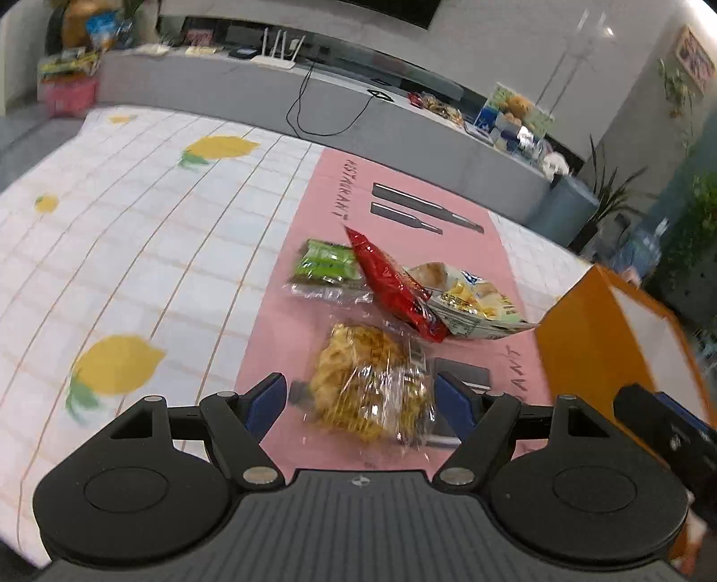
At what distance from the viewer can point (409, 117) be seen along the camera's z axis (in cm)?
126.9

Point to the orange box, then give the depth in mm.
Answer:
(583, 327), 277 mm

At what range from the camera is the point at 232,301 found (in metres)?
0.243

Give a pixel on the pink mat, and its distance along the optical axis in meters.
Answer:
(314, 215), 0.350 meters

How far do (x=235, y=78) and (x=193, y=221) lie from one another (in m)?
1.304

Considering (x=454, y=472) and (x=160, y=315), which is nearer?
(x=454, y=472)

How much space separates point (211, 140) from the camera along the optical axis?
1.276 ft

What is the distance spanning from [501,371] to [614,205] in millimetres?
1886

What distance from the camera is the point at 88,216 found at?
0.237 meters

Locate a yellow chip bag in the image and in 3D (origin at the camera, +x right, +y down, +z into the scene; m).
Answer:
(471, 300), at (0.091, 0.000, 0.262)

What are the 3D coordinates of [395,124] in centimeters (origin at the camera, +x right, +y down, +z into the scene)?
(15.6, -75.9, 130.1)

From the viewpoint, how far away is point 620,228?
1.786m

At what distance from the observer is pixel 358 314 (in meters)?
0.274

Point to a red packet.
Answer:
(395, 287)

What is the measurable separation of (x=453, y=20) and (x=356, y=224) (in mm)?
1471

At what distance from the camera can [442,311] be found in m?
0.259

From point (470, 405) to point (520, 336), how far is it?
0.270m

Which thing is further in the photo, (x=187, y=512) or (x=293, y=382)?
(x=293, y=382)

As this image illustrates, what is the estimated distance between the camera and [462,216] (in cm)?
46.9

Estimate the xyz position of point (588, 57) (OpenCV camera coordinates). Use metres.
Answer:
(1.181, -1.257, 1.059)

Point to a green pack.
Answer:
[327,264]

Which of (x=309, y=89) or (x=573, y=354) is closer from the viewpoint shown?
(x=573, y=354)
